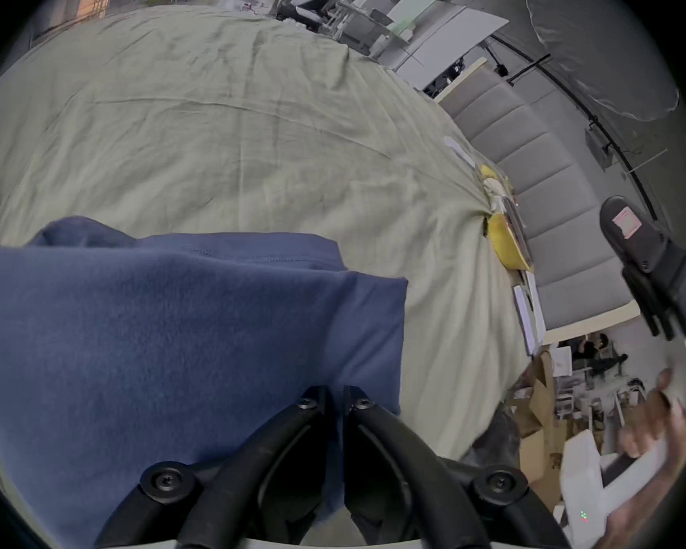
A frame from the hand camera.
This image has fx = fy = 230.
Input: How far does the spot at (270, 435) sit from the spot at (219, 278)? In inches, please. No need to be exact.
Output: Approximately 3 in.
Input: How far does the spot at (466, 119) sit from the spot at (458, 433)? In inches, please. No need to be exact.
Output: Approximately 44 in.
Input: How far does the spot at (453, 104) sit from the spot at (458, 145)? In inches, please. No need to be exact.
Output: Approximately 20 in.
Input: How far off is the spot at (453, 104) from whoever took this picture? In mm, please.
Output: Close to 811 mm.
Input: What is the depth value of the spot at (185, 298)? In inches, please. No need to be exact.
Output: The depth is 3 in.
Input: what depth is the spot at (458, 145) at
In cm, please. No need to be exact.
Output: I'd estimate 58 cm.
